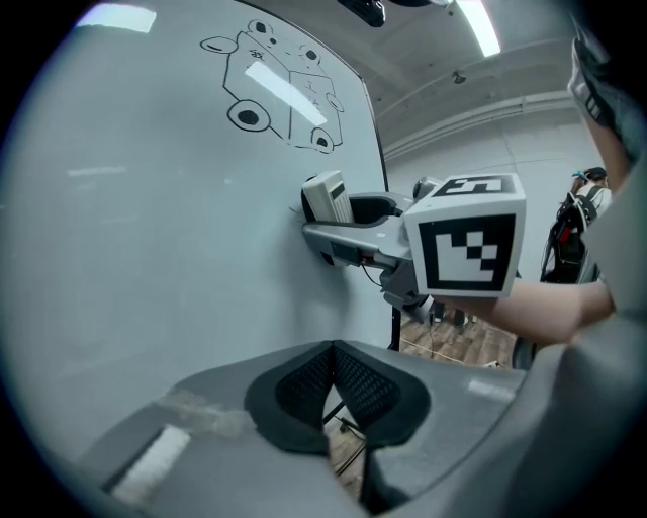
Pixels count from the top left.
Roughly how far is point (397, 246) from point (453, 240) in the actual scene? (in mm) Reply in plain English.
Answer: The estimated distance from point (453, 240) to point (397, 246) is 42 mm.
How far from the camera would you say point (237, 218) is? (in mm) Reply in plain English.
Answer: The depth at point (237, 218) is 127 mm.
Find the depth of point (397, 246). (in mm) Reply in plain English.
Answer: The distance between the lens and point (397, 246) is 108 mm.
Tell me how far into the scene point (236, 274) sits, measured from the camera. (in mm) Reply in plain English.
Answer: Along the camera's viewing axis, point (236, 274) is 127 mm out.
